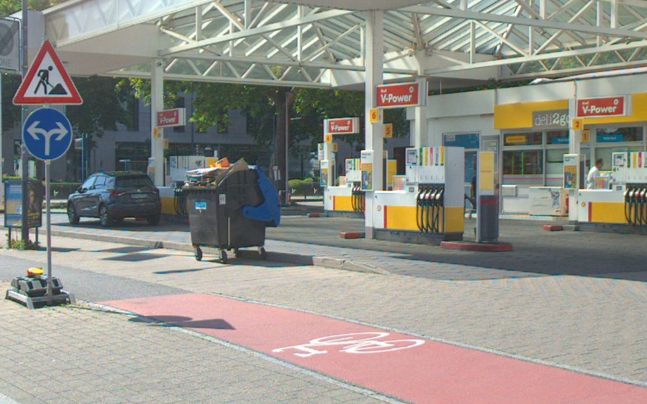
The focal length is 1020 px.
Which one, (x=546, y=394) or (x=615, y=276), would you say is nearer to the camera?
(x=546, y=394)

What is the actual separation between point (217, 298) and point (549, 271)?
225 inches

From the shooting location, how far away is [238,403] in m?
7.05

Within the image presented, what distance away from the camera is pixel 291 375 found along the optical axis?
790cm

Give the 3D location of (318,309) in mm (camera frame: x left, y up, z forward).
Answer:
(64, -1135, 11286)

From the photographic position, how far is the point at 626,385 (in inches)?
287

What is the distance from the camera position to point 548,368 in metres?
7.90

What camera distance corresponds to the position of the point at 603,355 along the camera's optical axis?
8343mm

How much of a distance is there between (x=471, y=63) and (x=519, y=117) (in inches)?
103

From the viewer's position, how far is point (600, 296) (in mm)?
11693

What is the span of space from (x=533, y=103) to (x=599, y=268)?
757 inches

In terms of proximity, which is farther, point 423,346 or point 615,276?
point 615,276

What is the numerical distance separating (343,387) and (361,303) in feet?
13.6

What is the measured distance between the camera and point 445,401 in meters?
6.94

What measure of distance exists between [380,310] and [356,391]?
3837 mm

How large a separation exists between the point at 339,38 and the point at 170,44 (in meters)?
6.86

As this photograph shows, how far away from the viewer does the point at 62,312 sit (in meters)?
11.4

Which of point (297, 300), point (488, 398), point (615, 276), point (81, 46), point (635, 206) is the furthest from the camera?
point (81, 46)

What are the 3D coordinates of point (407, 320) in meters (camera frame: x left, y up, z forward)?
(-0.84, -1.13, 10.24)

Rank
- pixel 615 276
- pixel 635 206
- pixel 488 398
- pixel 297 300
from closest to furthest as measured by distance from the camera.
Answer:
pixel 488 398, pixel 297 300, pixel 615 276, pixel 635 206

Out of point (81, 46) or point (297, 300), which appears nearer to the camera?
point (297, 300)

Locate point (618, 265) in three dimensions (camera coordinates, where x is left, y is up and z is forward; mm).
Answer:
(-4770, -979, 16843)

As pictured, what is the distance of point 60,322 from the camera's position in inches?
433
